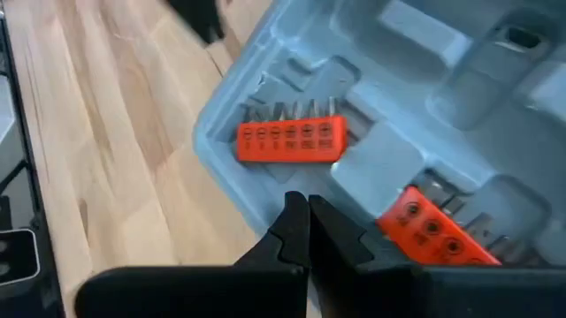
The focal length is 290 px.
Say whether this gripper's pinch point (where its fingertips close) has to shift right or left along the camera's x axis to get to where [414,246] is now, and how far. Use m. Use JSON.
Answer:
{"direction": "right", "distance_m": 0.030}

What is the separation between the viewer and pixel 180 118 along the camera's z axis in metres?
0.177

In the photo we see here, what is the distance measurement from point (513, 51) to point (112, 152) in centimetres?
23.4

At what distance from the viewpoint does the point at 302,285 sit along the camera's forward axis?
1.41 inches

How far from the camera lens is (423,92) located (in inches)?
4.00

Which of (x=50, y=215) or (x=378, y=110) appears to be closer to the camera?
(x=378, y=110)

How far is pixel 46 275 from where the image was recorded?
23.6 centimetres

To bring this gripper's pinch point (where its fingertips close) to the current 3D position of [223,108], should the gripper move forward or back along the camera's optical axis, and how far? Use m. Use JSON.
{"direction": "forward", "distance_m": 0.023}

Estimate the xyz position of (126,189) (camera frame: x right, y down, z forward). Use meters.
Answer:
(-0.110, 0.020, 0.199)

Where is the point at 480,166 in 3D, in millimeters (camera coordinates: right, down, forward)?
(62, 2, 89)

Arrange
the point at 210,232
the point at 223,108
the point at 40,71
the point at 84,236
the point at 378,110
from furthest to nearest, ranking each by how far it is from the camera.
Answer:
the point at 40,71 > the point at 84,236 > the point at 210,232 > the point at 223,108 > the point at 378,110

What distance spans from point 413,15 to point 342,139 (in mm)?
50

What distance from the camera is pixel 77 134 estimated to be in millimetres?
240

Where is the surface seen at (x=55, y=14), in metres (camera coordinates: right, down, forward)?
(-0.224, -0.143, 0.279)

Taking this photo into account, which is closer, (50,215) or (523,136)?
(523,136)

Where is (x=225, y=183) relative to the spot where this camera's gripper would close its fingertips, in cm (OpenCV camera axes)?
(-3.6, -0.8, 1.8)

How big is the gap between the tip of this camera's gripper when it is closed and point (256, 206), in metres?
0.025

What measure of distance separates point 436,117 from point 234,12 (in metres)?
0.122

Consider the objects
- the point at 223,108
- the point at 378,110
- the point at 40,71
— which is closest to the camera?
the point at 378,110

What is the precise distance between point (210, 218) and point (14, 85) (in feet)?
1.064

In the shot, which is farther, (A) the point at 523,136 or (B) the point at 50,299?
(B) the point at 50,299

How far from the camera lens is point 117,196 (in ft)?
0.669

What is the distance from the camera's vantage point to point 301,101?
0.412 feet

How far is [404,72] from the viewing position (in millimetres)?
105

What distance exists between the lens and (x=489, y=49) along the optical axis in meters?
0.093

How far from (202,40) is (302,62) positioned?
0.142ft

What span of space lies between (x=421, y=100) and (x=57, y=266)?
29.5 cm
